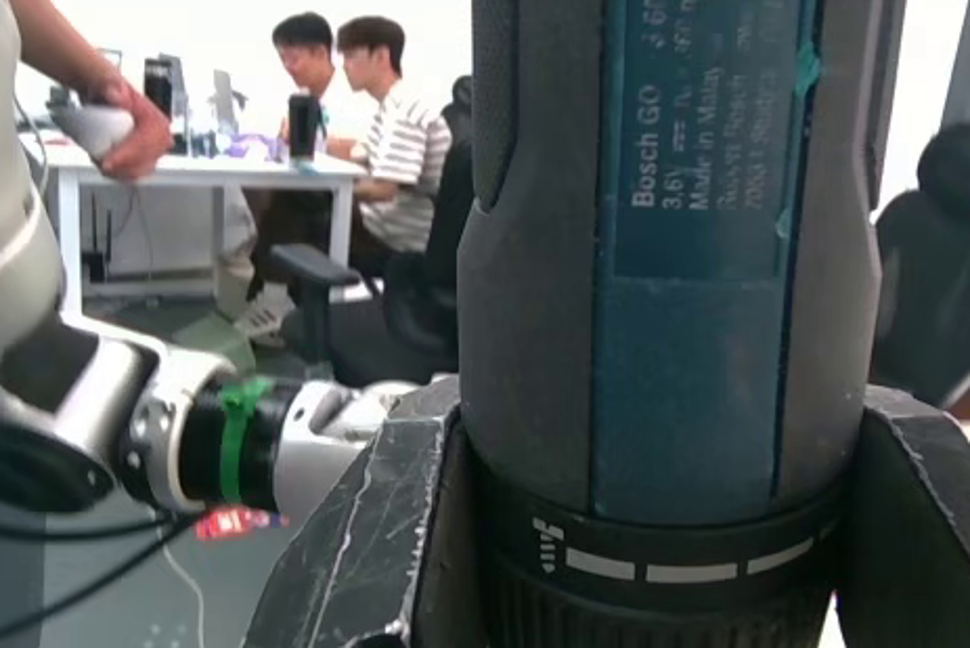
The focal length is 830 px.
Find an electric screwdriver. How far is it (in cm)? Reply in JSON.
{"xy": [686, 70], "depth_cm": 6.0}
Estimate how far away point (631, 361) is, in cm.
6.6
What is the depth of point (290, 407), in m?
0.366
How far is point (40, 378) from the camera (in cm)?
32.4
